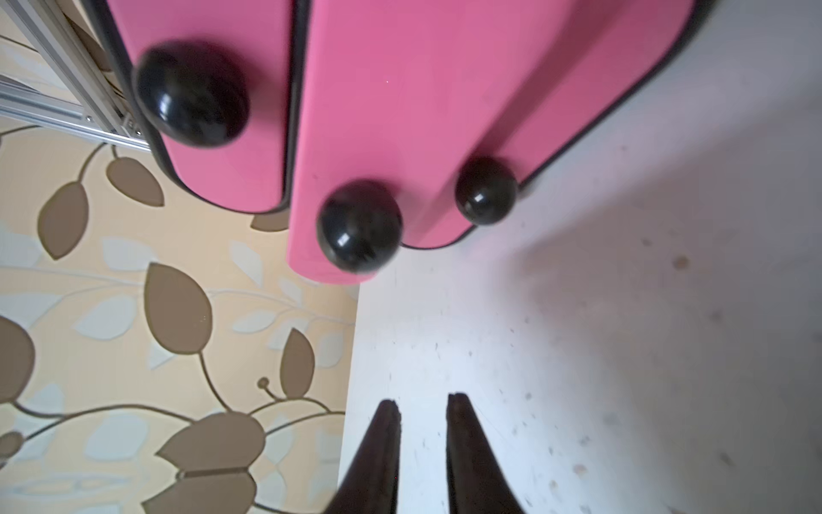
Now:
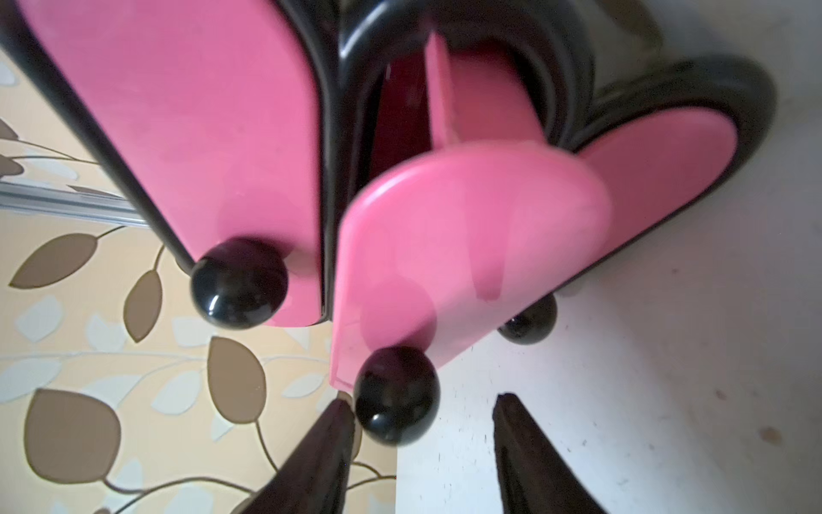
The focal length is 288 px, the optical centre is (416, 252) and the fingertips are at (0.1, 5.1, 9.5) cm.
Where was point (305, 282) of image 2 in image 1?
[266, 134]
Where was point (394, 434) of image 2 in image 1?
[354, 260]
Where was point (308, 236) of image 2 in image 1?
[276, 57]
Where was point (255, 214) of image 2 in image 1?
[219, 14]
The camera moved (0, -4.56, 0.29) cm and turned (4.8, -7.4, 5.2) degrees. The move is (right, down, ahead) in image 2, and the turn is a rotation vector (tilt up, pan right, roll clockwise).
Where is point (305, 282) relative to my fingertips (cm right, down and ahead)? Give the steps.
Same point in image 1: (266, 134)
Lens distortion: small, but non-square pixels can throw off triangulation
Depth ≈ 11.7 cm
Right of the camera = (x − centre x) × depth / focal length = (305 − 416) × 11.7 / 288 = -4.5 cm
Down from the camera = (y − centre y) × depth / focal length = (282 − 252) × 11.7 / 288 = 1.2 cm
From the fingertips = (right, down, depth) − fingertips = (-4.5, 1.2, 11.7) − (0.1, 5.1, 9.5) = (-4.6, -3.9, 2.2) cm
Would the fingertips close on that exact spot? no
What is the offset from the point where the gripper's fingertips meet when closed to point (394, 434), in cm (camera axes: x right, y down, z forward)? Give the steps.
Same point in image 1: (354, 260)
Lens distortion: small
Corrected for the turn = (354, 260) rotated by (-4.8, 7.4, -5.2) degrees = (394, 288)
Shift in y = 288 − 434 = -146 px
Pixels from centre = 288 − 252 = 36 px
Depth = (focal length × move down − pixels from centre × move ahead) / shift = (288 × (-4.56) − 36 × 0.29) / (-146) = (-1313.28 − 10.44) / (-146) = -1323.72 / (-146) = 9.1 cm
Right of the camera ≈ -0.7 cm
Down from the camera ≈ 5.3 cm
From the fingertips = (right, down, depth) − fingertips = (-0.7, 5.3, 9.1) − (0.1, 5.1, 9.5) = (-0.8, 0.2, -0.4) cm
Would the fingertips close on that exact spot? yes
